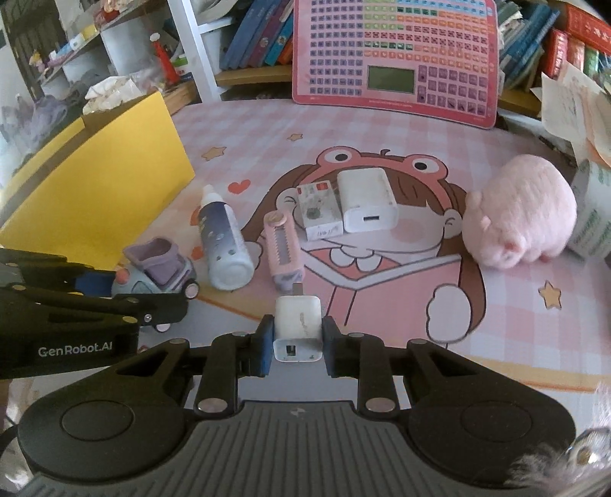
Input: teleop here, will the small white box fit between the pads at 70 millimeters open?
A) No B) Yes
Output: B)
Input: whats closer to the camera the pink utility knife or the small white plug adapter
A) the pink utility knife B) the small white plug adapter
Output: B)
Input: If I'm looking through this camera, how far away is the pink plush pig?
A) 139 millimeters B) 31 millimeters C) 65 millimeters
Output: A)
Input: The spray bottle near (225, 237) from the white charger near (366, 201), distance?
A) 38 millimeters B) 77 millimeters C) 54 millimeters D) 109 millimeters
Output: D)
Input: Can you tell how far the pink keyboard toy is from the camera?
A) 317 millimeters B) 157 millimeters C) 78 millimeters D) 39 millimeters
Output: A)
